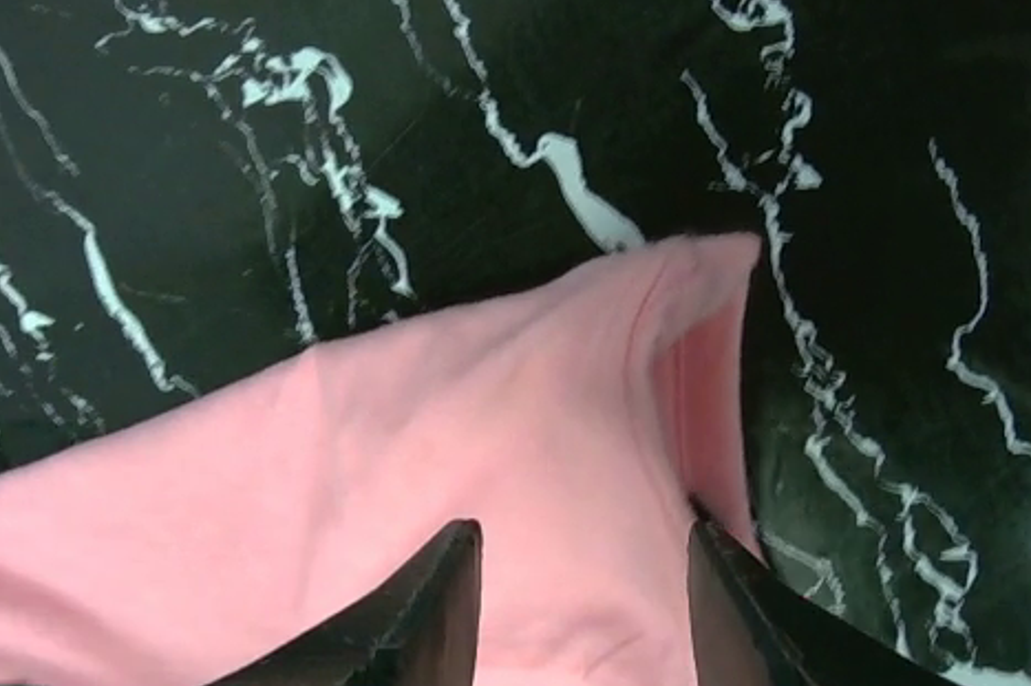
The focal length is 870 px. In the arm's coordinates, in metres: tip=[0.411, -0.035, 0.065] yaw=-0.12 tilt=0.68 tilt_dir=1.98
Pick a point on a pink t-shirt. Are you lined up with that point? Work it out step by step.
Pink t-shirt: pixel (113, 574)
Going straight down, the gripper lands at: (662, 459)
Gap right in the image ≈ -0.183 m
Gap up in the image ≈ -0.062 m
Image right, in the arm's axes = (cos(yaw), sin(yaw)) = (cos(-0.12), sin(-0.12)) = (0.993, -0.120)
Image up, in the arm's axes = (-sin(yaw), cos(yaw)) = (0.120, 0.993)
Move = gap right · image right + gap up · image up = -0.183 · (0.993, -0.120) + (-0.062) · (0.120, 0.993) = (-0.189, -0.040) m
Goal = tip + move = (0.411, -0.035) + (-0.189, -0.040) = (0.222, -0.075) m
Length of the move = √((-0.189)² + (-0.040)²) = 0.193 m
Lined up (within 0.02 m)? 0.193 ≥ 0.02, so no
